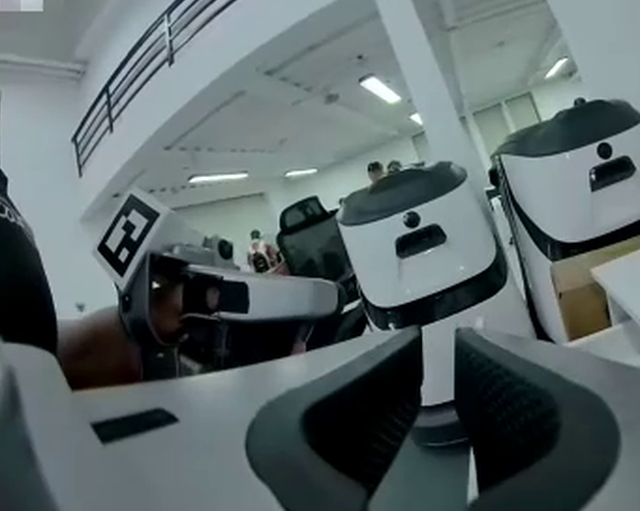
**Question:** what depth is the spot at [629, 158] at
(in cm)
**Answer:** approx. 47.1 centimeters

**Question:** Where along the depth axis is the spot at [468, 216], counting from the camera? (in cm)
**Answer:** approx. 86.0 centimeters

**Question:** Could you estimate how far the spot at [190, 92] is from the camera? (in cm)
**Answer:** approx. 240.6 centimeters

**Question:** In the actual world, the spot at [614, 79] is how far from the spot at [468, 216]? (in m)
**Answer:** approx. 1.010 meters

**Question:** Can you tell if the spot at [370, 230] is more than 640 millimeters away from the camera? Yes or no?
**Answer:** yes

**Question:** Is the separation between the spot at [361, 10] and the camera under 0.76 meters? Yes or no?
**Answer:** no

